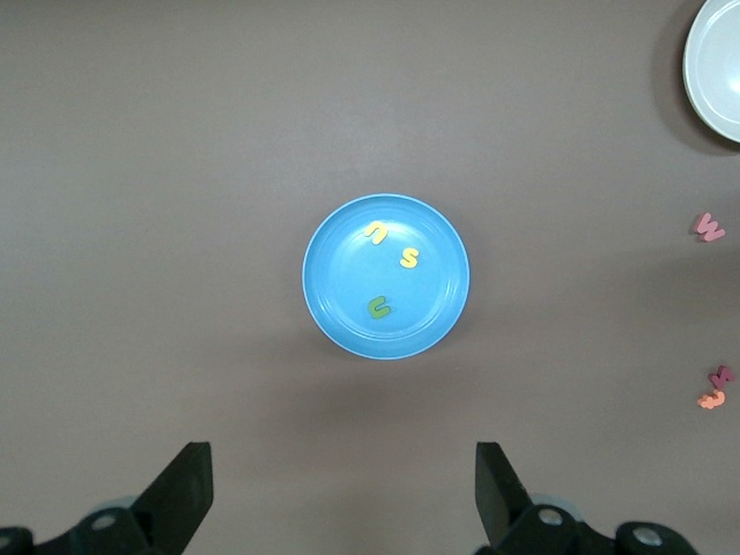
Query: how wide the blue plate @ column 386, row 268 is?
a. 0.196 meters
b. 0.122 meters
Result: a
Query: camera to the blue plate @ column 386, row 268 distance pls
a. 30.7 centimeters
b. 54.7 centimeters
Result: b
